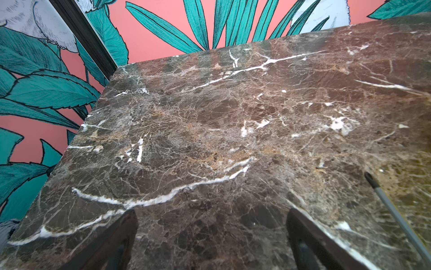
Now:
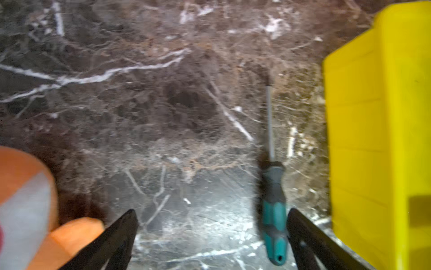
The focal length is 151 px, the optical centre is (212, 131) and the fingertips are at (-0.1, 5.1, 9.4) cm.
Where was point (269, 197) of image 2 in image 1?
out of view
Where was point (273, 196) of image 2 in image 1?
out of view
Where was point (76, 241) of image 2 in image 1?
out of view
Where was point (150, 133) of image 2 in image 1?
out of view
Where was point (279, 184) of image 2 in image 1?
out of view
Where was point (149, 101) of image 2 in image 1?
[217, 223]
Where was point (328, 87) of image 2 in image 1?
out of view
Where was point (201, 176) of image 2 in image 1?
out of view
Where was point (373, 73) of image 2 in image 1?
out of view
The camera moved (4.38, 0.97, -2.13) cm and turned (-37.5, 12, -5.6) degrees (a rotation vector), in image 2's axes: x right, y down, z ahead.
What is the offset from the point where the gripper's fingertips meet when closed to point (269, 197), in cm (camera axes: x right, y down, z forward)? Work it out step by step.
Same point in image 1: out of view, so can't triangulate
Estimated depth: about 16.9 cm
Right of the camera: about 6.4 cm
Down from the camera: about 6.9 cm
Offset = (right, down, depth) - fingertips = (6.4, 6.9, 16.9) - (-0.1, 5.1, 9.4) = (6.5, 1.8, 7.5) cm
Is that point where the fingertips would close? no
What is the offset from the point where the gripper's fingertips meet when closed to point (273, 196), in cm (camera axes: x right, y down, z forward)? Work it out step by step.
Same point in image 1: out of view, so can't triangulate
Estimated depth: about 16.7 cm
Right of the camera: about 6.8 cm
Down from the camera: about 6.7 cm
Offset = (right, down, depth) - fingertips = (6.8, 6.7, 16.7) - (-0.1, 5.1, 9.4) = (6.9, 1.6, 7.3) cm
Is that point where the fingertips would close? no
